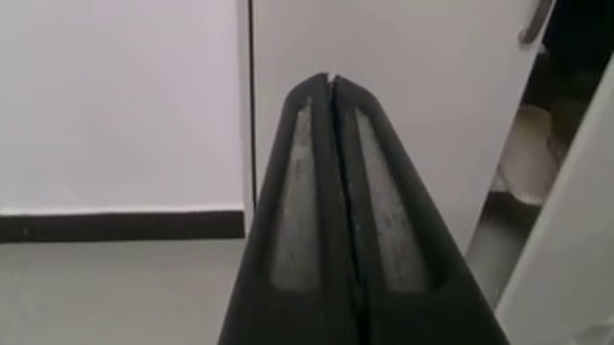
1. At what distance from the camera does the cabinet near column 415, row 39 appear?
around 58.6 centimetres
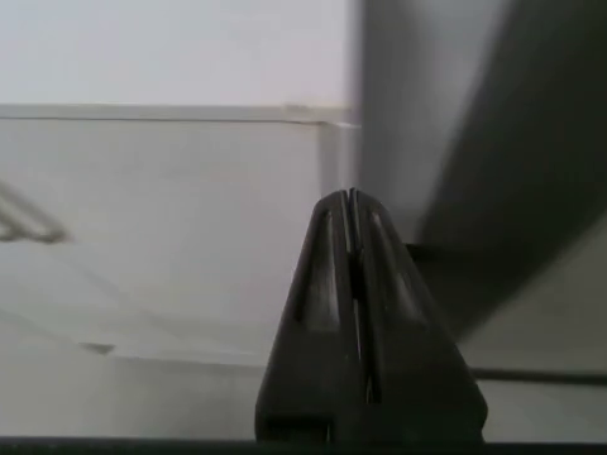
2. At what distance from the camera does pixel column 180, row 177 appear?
around 30.8 centimetres
